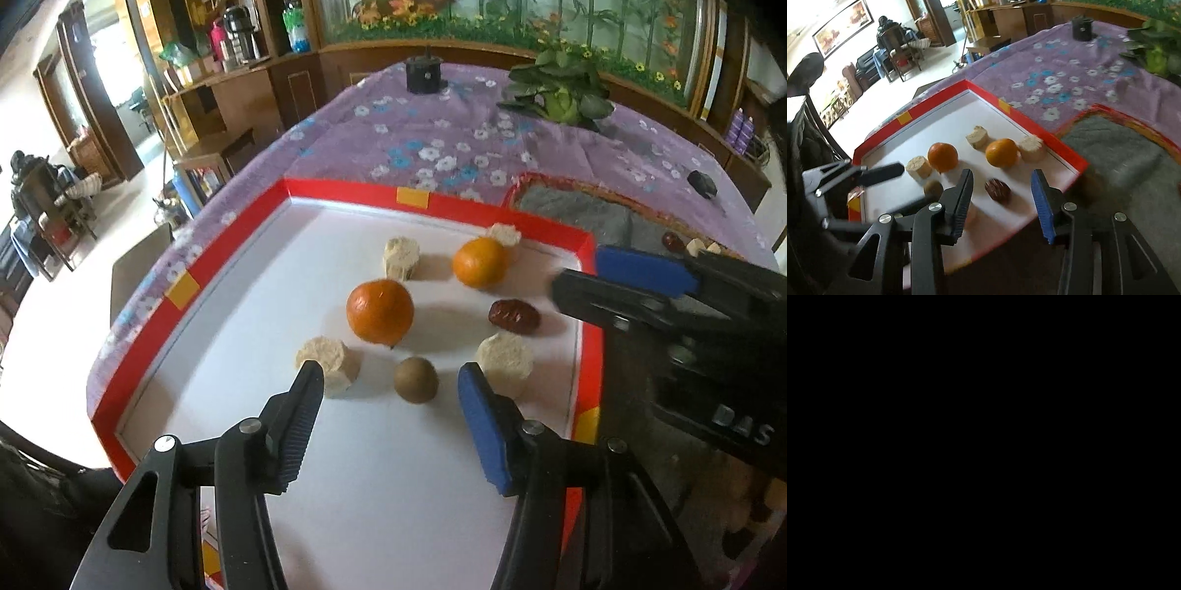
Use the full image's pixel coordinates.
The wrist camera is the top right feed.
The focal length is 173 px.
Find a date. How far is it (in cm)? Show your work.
Pixel: (997, 190)
Opposite edges: (987, 180), (1009, 202)
Apparent size = √((1009 − 987)² + (202 − 180)²) = 31 px
Physical size ≈ 2.9 cm
Depth = focal length × physical size / apparent size = 173 × 2.9 / 31 = 16.2 cm
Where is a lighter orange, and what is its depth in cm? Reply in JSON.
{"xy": [1002, 152], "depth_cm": 16.7}
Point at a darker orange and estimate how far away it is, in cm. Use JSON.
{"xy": [942, 157], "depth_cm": 17.4}
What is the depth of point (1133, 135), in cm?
16.2
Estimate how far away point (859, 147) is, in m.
0.242
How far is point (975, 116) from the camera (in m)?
0.258
